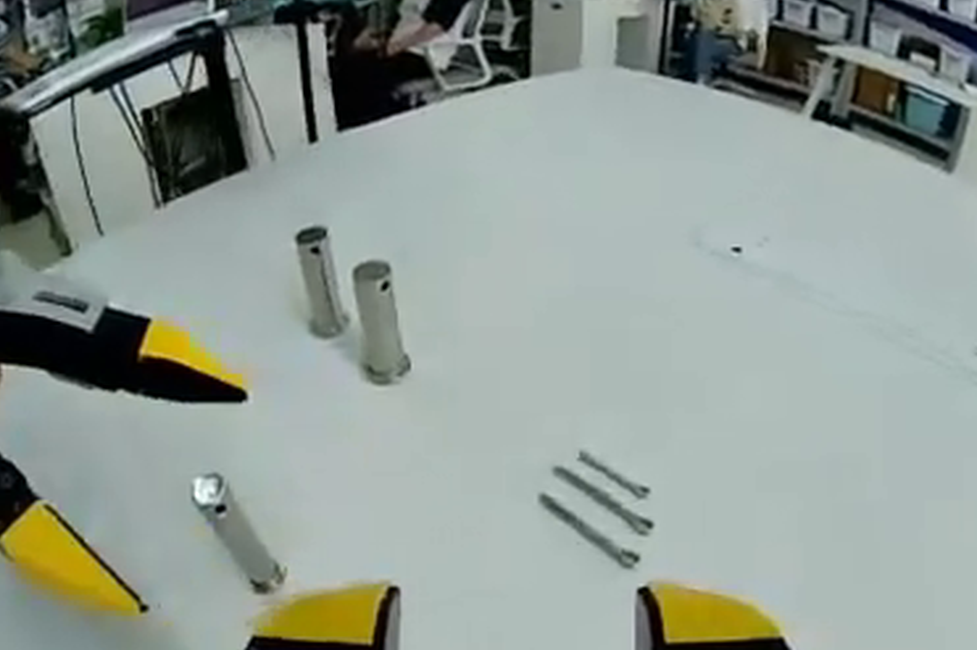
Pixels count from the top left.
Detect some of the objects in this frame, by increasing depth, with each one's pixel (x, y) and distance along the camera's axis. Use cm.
- metal cylindrical pin: [211, 493]; 16.3 cm
- metal cylindrical pin: [385, 359]; 28.7 cm
- metal cylindrical pin: [327, 319]; 32.0 cm
- white storage bin: [883, 38]; 323.4 cm
- white storage bin: [830, 22]; 353.9 cm

